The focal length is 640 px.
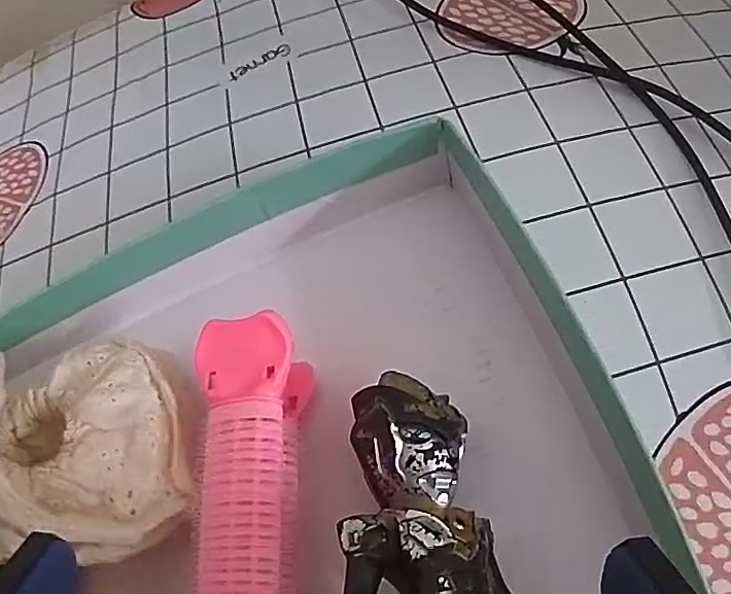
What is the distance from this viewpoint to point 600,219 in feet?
0.663

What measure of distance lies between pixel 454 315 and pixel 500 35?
5.37 inches

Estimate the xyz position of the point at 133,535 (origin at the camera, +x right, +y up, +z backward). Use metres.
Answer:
(-0.061, -0.062, -0.149)

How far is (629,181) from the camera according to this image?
0.678 ft

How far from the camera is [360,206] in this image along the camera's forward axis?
21.3 centimetres

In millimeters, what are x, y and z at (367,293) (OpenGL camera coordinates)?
(1, 1, -202)

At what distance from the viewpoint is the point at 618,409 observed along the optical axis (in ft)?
0.468

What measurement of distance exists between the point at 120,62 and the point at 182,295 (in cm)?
16.7

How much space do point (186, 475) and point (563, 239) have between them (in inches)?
5.42

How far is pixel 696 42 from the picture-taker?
232mm

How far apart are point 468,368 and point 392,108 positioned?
0.114m

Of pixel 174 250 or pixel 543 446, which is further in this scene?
pixel 174 250

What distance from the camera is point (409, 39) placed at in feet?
0.858

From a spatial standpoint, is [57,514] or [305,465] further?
[305,465]

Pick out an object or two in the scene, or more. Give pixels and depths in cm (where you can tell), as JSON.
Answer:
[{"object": "pink hair roller", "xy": [244, 555], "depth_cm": 13.7}, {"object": "cream lace cloth", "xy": [36, 473]}, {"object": "mint-rimmed box", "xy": [571, 328], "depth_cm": 15.7}]

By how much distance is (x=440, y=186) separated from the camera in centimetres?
21.4

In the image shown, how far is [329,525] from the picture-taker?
0.557ft
